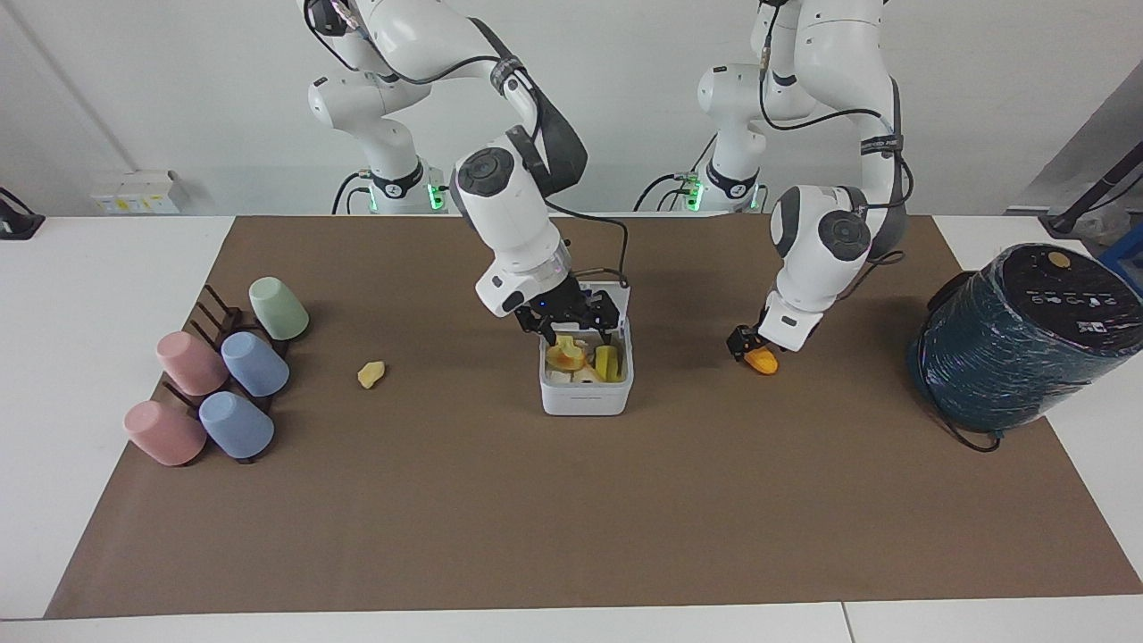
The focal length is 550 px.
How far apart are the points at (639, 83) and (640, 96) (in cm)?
4.3
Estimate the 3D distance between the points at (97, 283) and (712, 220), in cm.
128.8
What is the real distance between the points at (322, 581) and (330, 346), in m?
0.413
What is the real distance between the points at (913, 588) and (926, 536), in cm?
8.8
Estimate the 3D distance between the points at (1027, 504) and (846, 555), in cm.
33.3
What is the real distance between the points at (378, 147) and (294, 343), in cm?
45.9
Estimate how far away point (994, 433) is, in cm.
94.3
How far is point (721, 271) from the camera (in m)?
1.163
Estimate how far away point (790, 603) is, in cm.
78.9
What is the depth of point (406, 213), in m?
1.341
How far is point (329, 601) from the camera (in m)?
0.778
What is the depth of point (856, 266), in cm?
70.4
